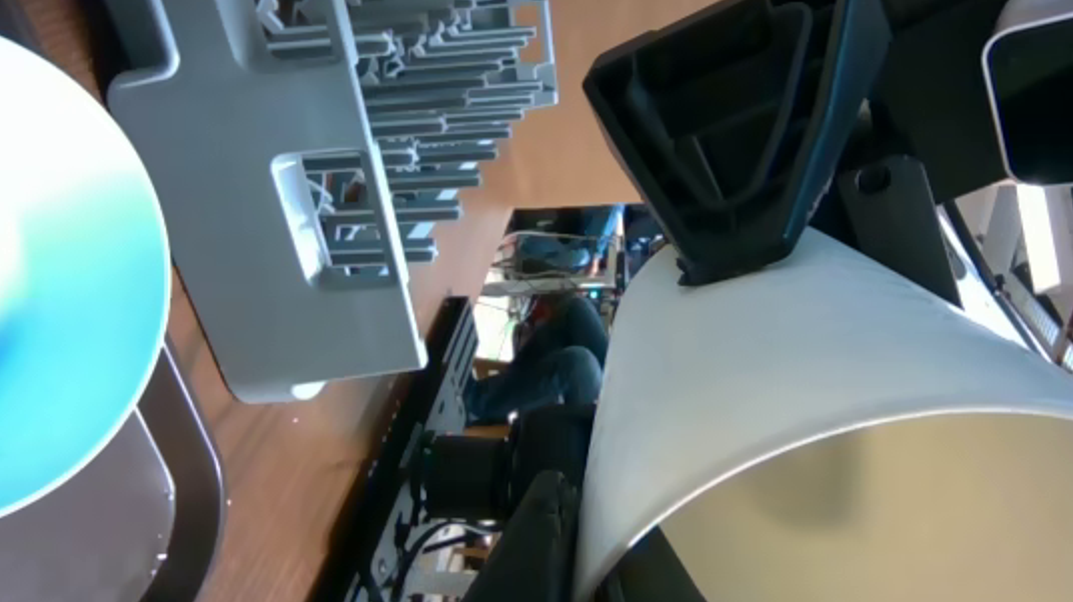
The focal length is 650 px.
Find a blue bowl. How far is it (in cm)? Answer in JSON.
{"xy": [51, 285], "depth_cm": 20.2}
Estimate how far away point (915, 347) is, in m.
0.07
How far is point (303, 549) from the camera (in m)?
0.38
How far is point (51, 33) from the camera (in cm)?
22.5
